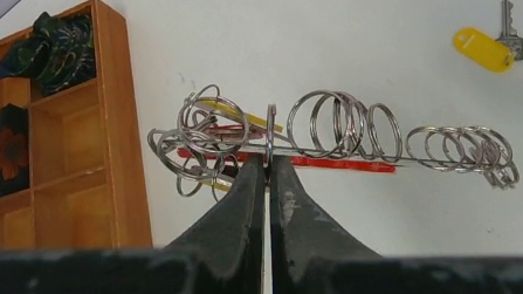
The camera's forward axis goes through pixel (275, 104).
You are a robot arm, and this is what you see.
[request] Suppose the camera sits at the origin with axes x forward, y left, z up. Where, in inches, is the yellow key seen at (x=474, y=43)?
[reply] 14.1, -6.2, 1.9
